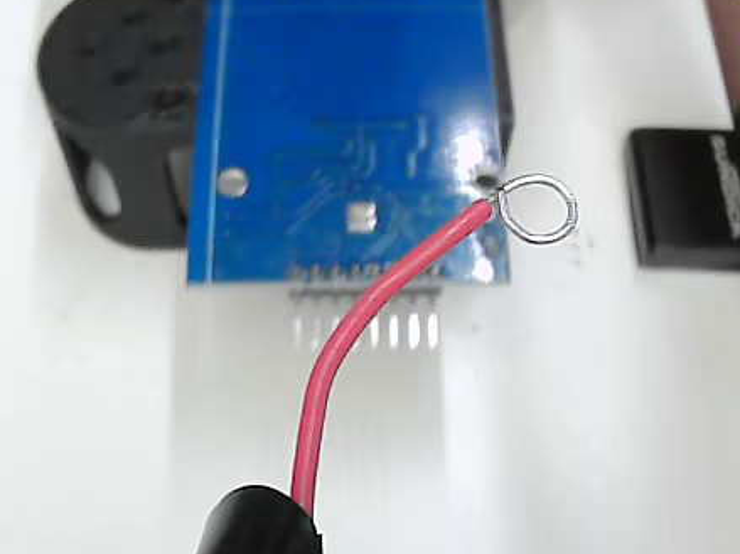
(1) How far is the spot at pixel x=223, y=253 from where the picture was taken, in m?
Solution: The camera is 0.313 meters from the spot at pixel x=223, y=253.
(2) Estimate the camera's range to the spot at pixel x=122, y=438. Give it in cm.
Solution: Looks like 37.3 centimeters.
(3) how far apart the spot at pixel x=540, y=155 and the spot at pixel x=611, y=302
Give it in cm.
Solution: Around 6.4 centimeters, point to point.
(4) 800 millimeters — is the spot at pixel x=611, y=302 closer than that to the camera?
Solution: Yes
